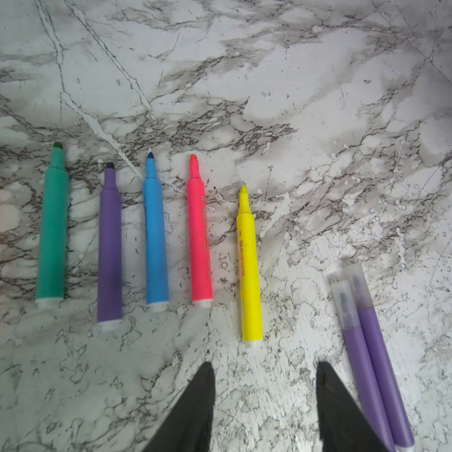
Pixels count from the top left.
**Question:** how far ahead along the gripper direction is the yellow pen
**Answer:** Around 0.100 m to go.

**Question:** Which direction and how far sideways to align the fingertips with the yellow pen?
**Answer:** Roughly 0.009 m to the left.

